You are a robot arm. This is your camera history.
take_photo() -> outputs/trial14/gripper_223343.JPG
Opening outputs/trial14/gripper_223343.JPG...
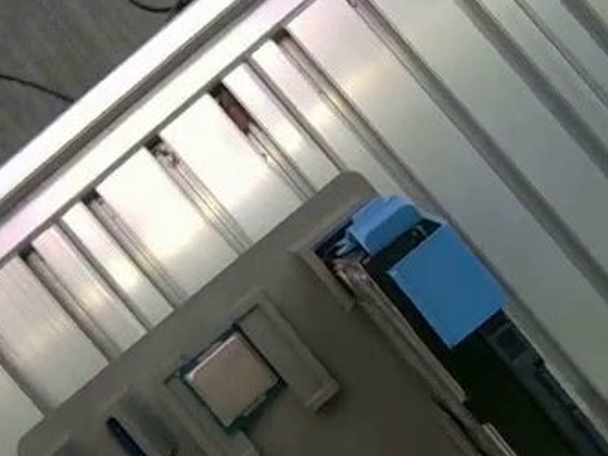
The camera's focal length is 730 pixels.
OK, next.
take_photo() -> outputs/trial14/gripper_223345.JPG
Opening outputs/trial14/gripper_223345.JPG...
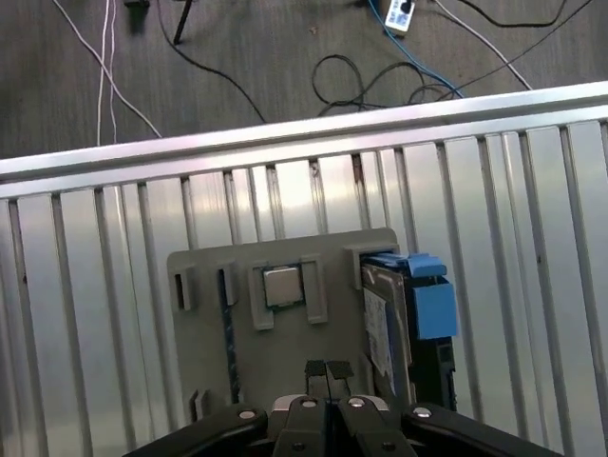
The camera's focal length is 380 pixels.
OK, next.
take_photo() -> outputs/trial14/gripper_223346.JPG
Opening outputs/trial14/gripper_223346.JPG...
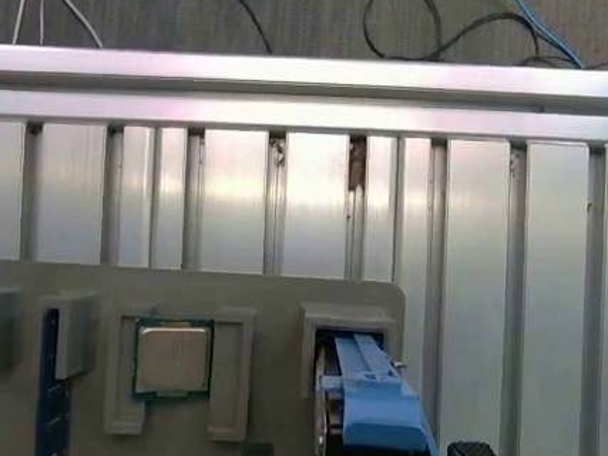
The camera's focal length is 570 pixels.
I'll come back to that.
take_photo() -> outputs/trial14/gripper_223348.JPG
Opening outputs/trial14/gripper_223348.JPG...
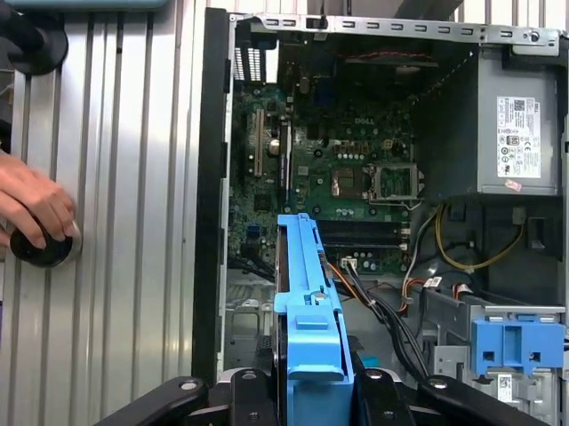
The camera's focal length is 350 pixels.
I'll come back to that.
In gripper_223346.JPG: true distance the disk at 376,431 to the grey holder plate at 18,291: 21.2 centimetres
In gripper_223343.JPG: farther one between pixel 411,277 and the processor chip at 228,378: the processor chip at 228,378
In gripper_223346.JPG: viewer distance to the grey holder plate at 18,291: 27.0 centimetres
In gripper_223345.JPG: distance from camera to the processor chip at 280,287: 32.8 centimetres
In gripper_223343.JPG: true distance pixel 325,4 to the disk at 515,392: 22.7 centimetres
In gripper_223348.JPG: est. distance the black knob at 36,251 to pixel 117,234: 9.3 centimetres
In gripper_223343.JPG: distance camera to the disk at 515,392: 19.3 centimetres
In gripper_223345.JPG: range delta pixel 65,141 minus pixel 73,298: 85.0 centimetres
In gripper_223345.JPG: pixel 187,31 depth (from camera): 120.1 centimetres
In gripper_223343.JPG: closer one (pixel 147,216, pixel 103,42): pixel 147,216
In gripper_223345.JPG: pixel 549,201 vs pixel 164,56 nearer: pixel 549,201
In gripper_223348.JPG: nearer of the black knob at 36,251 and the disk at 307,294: the disk
